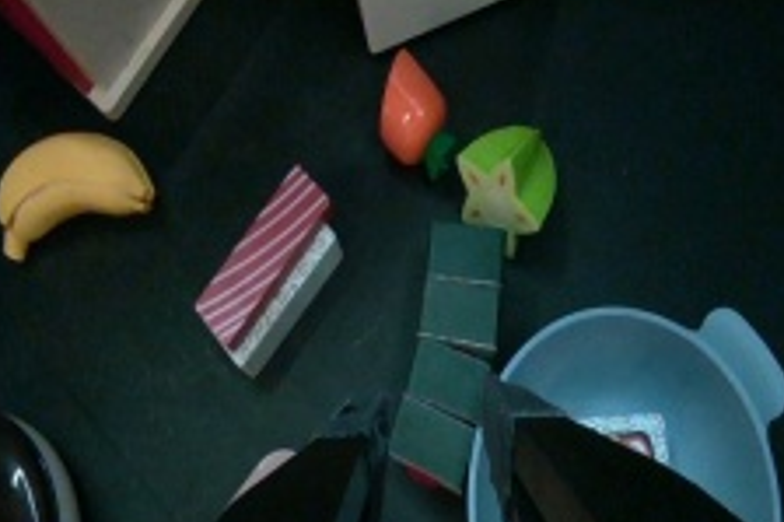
The physical width of the pink striped slab comes out to 27mm.
Between the blue bowl @ (715, 457) and the dark green bar @ (456, 327), the distance is 121mm.
Of the pink striped slab and the blue bowl, nearest the camera position is the blue bowl.
